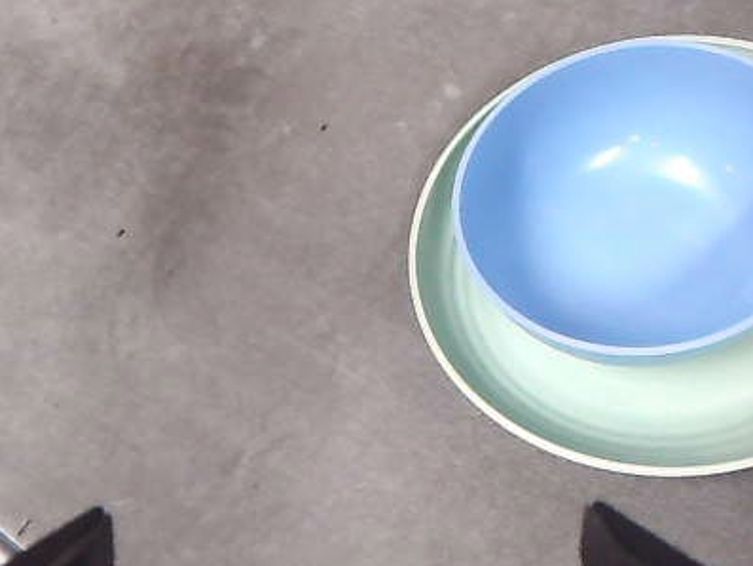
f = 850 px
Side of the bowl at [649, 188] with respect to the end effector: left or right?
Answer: right
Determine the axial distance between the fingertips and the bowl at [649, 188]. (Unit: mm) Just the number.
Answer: 270
